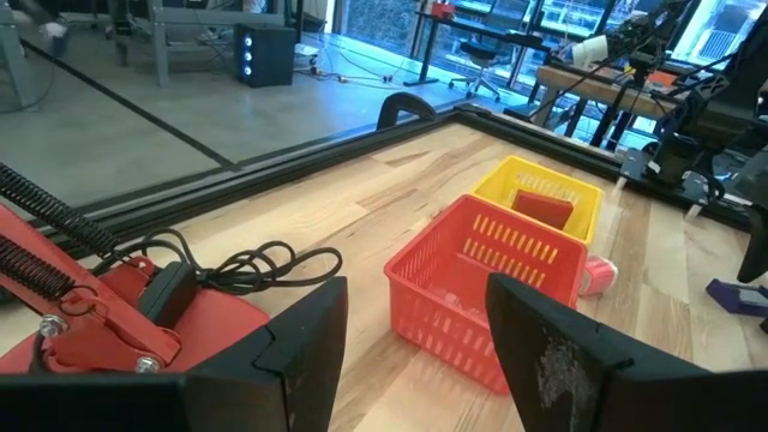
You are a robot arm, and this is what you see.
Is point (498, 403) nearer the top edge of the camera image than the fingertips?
No.

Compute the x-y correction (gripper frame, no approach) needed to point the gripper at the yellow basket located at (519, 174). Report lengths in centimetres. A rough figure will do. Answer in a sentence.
Move 15 centimetres right and 5 centimetres down.

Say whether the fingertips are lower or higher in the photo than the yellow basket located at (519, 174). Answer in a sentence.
The fingertips are lower in the photo.

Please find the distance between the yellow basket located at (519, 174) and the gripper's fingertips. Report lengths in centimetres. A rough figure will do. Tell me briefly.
Looks like 40 centimetres.

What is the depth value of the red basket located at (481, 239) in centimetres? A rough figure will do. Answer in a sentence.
That's 36 centimetres.

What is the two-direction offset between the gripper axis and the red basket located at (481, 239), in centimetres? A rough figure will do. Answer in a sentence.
You'd move 8 centimetres right and 8 centimetres down.

